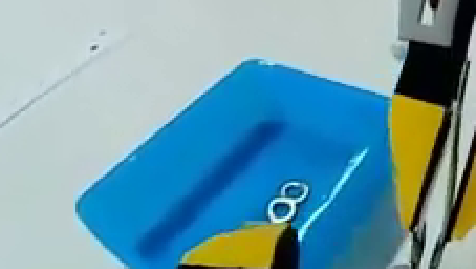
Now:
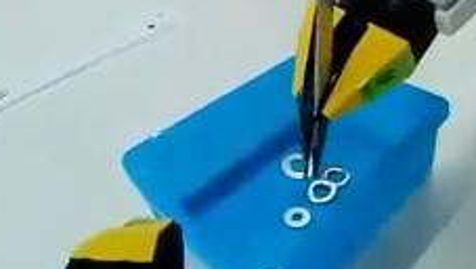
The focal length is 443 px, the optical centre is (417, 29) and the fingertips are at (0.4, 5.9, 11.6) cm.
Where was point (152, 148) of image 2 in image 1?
[103, 187]
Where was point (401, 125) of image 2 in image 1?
[355, 127]
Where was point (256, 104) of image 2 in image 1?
[206, 122]
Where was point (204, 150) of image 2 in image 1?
[161, 178]
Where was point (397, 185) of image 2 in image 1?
[358, 194]
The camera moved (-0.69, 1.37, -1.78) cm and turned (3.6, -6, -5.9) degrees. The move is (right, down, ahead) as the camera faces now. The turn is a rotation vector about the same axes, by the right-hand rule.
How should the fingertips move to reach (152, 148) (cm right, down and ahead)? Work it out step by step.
Match in image 1: (103, 187)
Lens distortion: too large to triangulate
Estimated depth ≈ 21.4 cm
Right of the camera ≈ -15.2 cm
Down from the camera ≈ 6.8 cm
From the fingertips = (right, down, depth) - fingertips = (-15.2, 6.8, 21.4) - (0.4, 5.9, 11.6) = (-15.6, 0.9, 9.8) cm
Is that point where the fingertips would close? no
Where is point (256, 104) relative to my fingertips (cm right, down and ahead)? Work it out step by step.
Match in image 1: (206, 122)
Lens distortion: too large to triangulate
Estimated depth ≈ 28.3 cm
Right of the camera ≈ -10.9 cm
Down from the camera ≈ 5.0 cm
From the fingertips = (right, down, depth) - fingertips = (-10.9, 5.0, 28.3) - (0.4, 5.9, 11.6) = (-11.3, -0.9, 16.7) cm
Is that point where the fingertips would close? no
